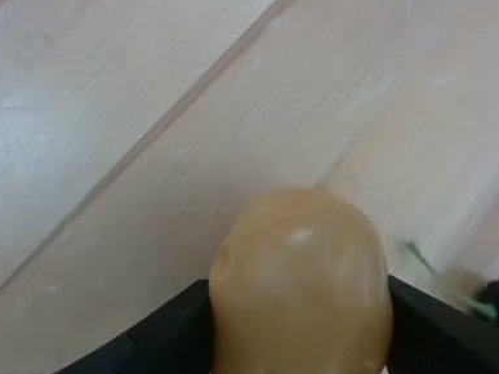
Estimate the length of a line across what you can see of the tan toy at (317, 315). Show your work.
Physical span ≈ 3.9 cm
Opposite edges: (215, 318), (391, 313)
Span in the image = √((391 - 215)² + (318 - 313)²) = 176 px
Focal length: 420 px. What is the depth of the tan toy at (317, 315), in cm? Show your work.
Distance from the camera = focal length · physical span / span in the image = 420 · 3.9 / 176 = 9.3 cm
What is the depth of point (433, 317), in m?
0.080
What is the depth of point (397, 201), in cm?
12.9
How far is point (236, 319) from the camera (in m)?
0.088
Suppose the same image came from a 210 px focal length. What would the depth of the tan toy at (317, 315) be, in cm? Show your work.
Distance from the camera = focal length · physical span / span in the image = 210 · 3.9 / 176 = 4.7 cm
